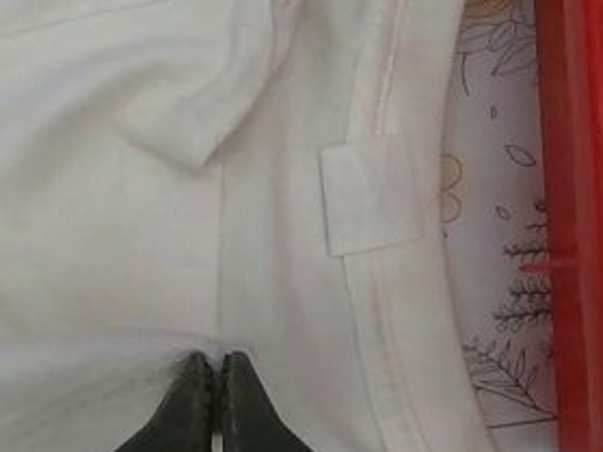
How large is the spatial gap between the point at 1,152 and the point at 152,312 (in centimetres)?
6.0

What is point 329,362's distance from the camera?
0.761 ft

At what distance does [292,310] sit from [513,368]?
0.067 metres

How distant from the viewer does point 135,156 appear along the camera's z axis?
9.20 inches

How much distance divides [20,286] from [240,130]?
75 millimetres

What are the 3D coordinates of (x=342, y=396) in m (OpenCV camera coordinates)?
(0.011, 0.046, 0.231)

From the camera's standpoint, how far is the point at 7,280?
227mm

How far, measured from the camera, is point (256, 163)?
0.780 ft

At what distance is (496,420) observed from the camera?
24.7 cm

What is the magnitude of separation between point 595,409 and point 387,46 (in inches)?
4.52

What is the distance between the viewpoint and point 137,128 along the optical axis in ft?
0.757

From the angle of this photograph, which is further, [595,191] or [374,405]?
[374,405]

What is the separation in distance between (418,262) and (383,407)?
0.134 feet

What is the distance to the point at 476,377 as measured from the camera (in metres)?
0.248

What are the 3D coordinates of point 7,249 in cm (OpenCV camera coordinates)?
(-8.1, 0.7, 22.8)

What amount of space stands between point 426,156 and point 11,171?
0.377 ft

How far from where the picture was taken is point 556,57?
0.233m

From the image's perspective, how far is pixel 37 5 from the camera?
230 millimetres

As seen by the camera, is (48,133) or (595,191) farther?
(48,133)

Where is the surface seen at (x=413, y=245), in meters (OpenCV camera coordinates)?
(0.031, 0.006, 0.238)
